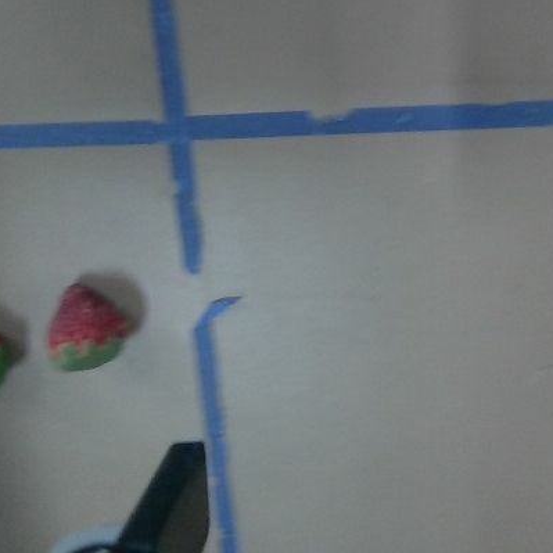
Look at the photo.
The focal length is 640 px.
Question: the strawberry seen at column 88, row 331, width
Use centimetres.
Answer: Something like 3.0 cm.

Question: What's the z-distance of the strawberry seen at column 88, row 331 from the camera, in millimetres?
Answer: Close to 264 mm.

